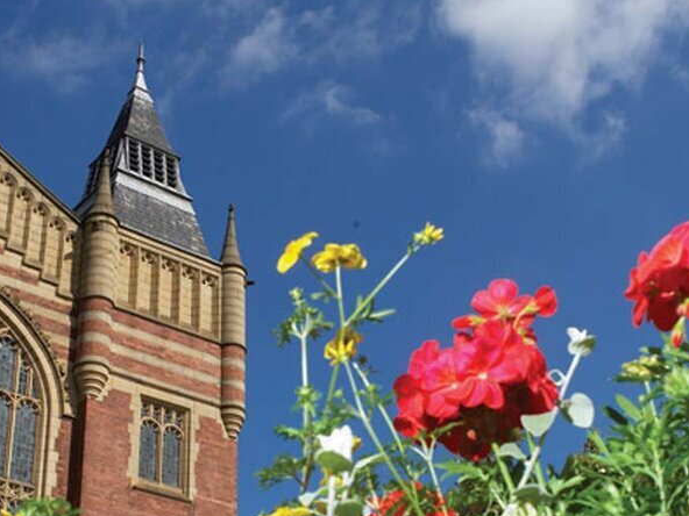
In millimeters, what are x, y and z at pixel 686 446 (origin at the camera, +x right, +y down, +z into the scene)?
(663, 369, 2161)

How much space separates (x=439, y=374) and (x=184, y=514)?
16150 millimetres

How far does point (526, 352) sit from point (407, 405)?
0.89ft

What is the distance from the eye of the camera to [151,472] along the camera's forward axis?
704 inches

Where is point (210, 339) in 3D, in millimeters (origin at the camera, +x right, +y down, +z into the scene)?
(-2449, 1493, 19856)

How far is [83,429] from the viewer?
17118 millimetres

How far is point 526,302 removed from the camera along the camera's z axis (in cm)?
257

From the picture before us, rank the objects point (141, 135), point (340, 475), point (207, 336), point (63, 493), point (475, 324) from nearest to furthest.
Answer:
1. point (340, 475)
2. point (475, 324)
3. point (63, 493)
4. point (207, 336)
5. point (141, 135)

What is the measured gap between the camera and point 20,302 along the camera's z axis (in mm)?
17685

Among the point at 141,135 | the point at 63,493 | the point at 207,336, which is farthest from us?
the point at 141,135

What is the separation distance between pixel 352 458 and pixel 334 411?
16 cm

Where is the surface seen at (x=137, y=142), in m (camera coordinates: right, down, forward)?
(-4.52, -2.52, 23.99)

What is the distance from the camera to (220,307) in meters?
20.5

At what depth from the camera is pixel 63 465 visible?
17.0 metres

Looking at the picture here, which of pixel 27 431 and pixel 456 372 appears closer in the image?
pixel 456 372

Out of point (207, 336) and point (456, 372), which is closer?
point (456, 372)

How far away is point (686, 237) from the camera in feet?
6.81

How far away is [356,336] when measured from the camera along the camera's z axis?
2.56m

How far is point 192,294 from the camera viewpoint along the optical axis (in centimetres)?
2028

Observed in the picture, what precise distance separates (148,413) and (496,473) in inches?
651

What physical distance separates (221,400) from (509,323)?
1725 cm

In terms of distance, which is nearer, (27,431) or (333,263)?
(333,263)

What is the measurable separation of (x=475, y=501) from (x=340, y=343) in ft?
1.62
